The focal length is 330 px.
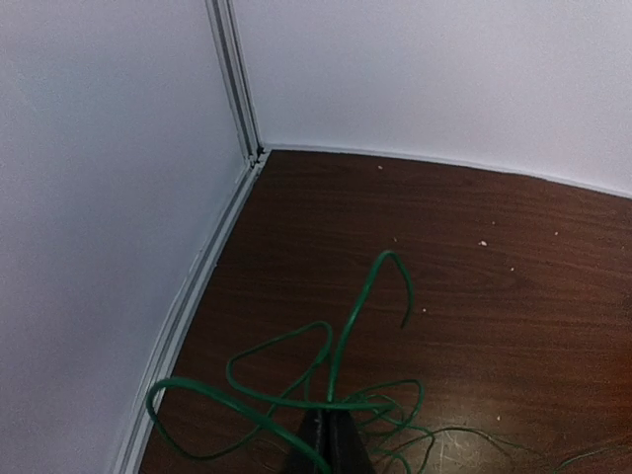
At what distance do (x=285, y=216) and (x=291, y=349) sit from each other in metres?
0.204

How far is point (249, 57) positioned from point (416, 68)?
10.85 inches

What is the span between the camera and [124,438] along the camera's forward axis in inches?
11.42

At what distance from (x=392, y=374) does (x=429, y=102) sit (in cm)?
42.0

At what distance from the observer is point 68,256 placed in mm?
247

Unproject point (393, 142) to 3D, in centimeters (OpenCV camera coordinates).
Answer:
(12.5, -18.8, 57.2)

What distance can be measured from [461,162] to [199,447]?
0.581 meters

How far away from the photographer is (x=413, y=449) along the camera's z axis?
0.910ft

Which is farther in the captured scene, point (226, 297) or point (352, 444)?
point (226, 297)

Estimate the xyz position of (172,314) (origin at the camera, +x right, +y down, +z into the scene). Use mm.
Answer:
(-196, 87, 394)

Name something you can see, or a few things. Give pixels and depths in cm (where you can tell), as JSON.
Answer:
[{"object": "green cable", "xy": [350, 326]}, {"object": "corner post", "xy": [237, 89], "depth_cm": 51.9}]

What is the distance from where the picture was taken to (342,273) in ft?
1.367

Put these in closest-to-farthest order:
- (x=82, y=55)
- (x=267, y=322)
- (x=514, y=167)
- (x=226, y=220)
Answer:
(x=82, y=55)
(x=267, y=322)
(x=226, y=220)
(x=514, y=167)

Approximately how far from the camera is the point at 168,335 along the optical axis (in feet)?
1.221

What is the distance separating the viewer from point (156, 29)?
0.304 m

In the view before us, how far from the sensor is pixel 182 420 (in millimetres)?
305

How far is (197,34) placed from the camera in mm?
385

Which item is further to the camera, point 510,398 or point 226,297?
point 226,297
